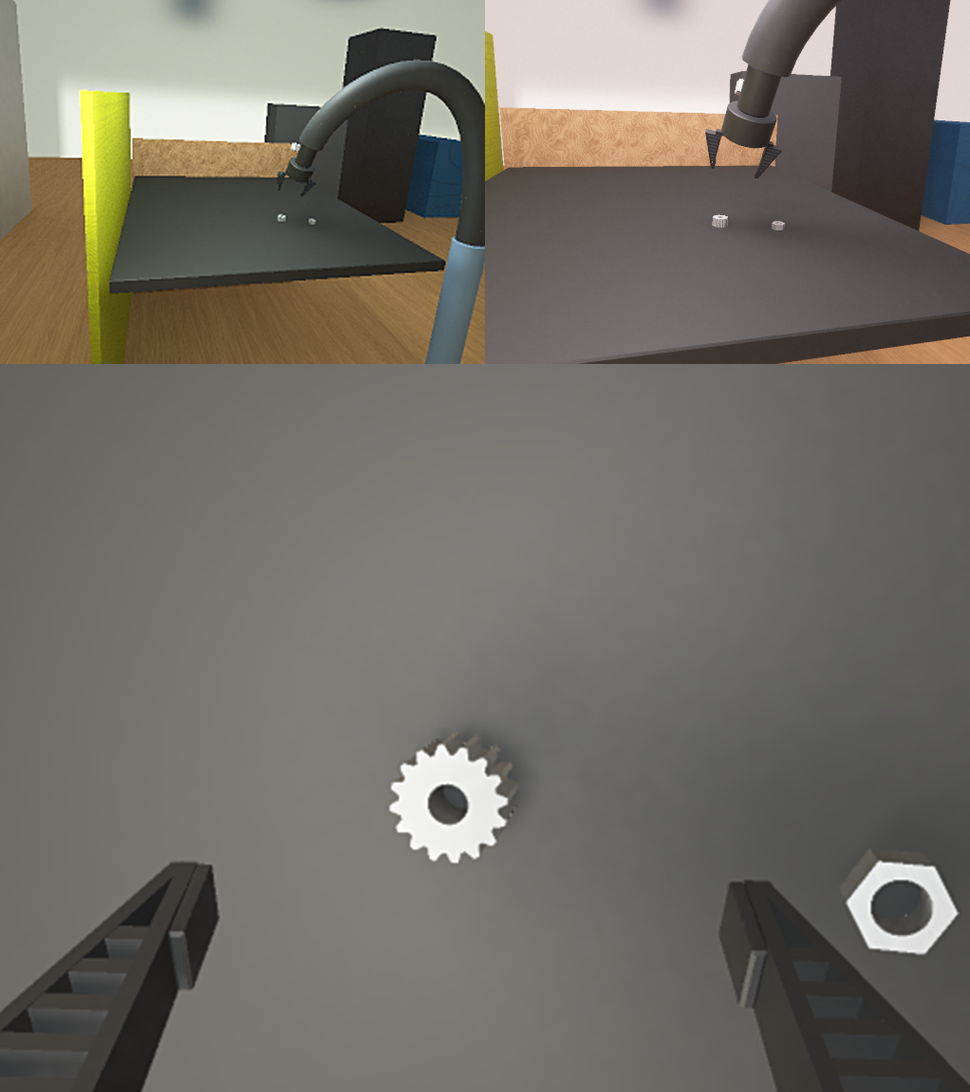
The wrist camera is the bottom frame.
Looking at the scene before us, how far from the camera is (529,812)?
22.7 cm

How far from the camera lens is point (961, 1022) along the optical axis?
21.6 cm

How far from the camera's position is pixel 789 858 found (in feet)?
0.712

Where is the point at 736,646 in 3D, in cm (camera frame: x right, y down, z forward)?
(5.6, -1.8, 21.1)

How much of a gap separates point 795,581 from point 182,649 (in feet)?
0.480

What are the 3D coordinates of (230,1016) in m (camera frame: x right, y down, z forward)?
(-0.067, 0.075, 0.253)

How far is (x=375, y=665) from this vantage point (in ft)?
0.750

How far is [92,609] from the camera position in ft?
0.791

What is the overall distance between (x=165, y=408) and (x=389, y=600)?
7.2cm

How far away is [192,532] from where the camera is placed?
0.232 meters

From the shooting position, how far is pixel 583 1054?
235 millimetres

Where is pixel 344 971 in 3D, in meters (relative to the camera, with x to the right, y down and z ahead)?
(-0.035, 0.062, 0.244)

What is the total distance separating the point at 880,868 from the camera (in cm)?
20.3

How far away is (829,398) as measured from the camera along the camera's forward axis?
199mm
